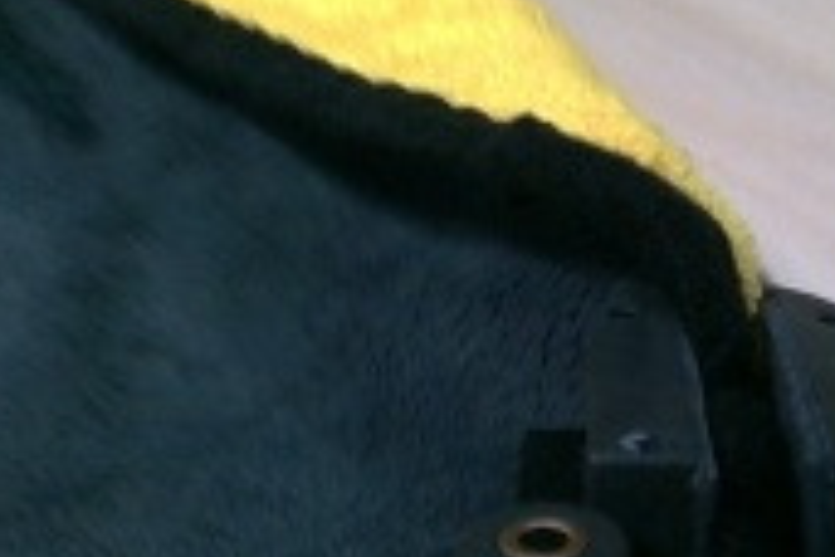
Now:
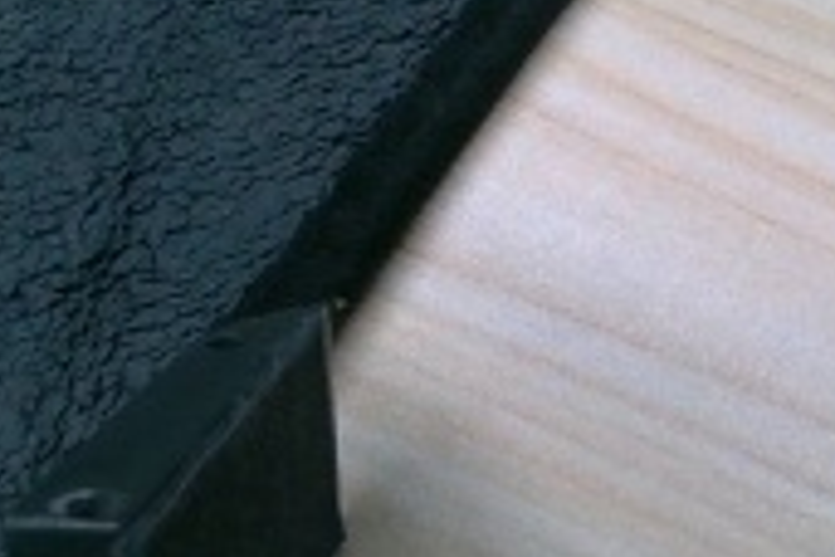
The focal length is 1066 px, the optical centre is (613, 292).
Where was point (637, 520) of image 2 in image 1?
out of view
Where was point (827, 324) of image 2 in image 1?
out of view
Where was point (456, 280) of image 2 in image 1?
out of view
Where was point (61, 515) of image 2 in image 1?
on the gripper
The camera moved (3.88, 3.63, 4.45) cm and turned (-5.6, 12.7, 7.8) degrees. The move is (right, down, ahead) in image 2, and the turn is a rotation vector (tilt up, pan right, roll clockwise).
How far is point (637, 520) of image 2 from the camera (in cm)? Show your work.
In image 1: out of view, so can't triangulate
Depth by eye ≈ 10.6 cm
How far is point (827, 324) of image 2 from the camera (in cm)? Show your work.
In image 1: out of view, so can't triangulate
Depth by eye ≈ 11.7 cm
